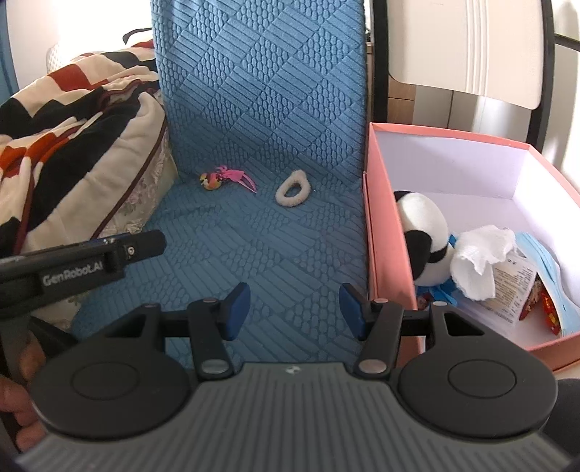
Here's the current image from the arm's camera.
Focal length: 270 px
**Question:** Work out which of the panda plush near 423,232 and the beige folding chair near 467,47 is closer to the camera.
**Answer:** panda plush

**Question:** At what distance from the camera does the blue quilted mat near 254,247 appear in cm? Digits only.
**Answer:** 35.6

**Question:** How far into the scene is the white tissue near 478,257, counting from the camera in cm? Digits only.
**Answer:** 19.8

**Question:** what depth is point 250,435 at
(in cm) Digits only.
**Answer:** 3.5

